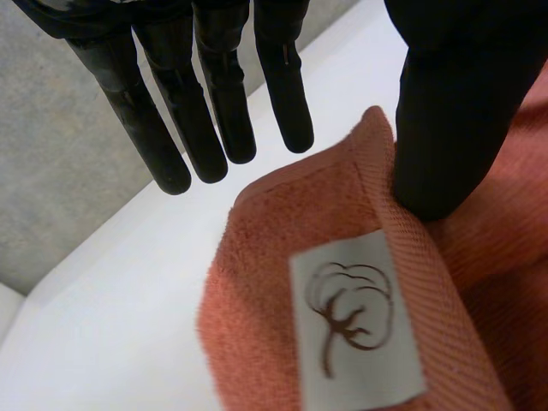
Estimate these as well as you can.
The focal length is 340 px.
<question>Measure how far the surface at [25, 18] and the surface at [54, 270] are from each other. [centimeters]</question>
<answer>Around 37.4 centimeters.</answer>
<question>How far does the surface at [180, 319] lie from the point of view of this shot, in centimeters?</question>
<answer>21.7 centimeters, roughly.</answer>
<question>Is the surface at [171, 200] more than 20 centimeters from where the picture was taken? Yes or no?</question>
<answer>Yes</answer>
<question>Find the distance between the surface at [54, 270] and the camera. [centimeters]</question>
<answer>That's 54.9 centimeters.</answer>
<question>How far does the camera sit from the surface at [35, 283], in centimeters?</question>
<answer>The surface at [35, 283] sits about 56.1 centimeters away.</answer>
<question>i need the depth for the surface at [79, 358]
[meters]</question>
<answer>Looks like 0.267 meters.</answer>
